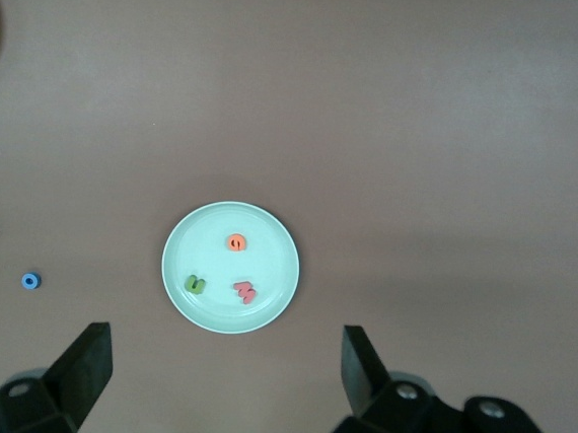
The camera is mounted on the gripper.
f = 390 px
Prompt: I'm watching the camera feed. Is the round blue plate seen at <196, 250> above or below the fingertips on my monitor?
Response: above

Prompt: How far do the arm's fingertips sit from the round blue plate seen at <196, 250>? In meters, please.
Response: 0.427 meters

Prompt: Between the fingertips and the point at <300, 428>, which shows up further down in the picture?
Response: the point at <300, 428>

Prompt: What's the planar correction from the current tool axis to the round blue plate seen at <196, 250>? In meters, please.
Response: 0.074 meters to the left; 0.077 meters down

